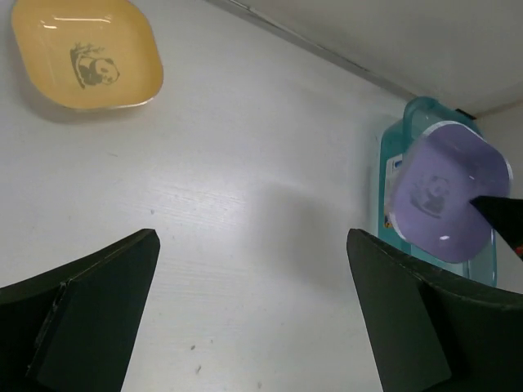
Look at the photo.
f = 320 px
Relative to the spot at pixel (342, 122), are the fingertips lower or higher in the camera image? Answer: Lower
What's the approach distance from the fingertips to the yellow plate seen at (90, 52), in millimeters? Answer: 302
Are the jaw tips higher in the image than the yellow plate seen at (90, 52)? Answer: No
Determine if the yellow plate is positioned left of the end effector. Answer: Yes
